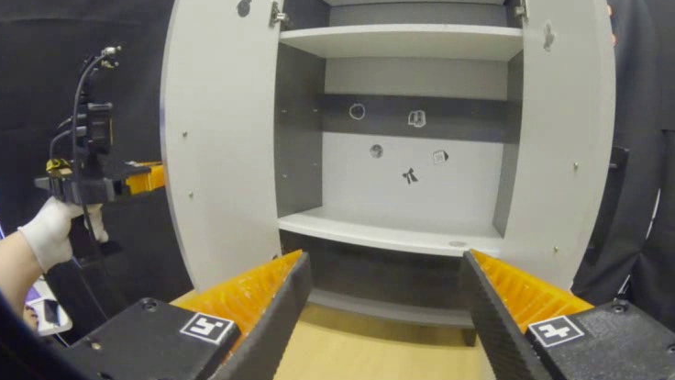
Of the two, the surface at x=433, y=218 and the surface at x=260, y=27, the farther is the surface at x=433, y=218.
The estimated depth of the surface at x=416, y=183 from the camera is 85.7 cm.
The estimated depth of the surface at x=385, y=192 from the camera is 89.9 cm.
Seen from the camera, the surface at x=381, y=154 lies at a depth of 86.0 cm.
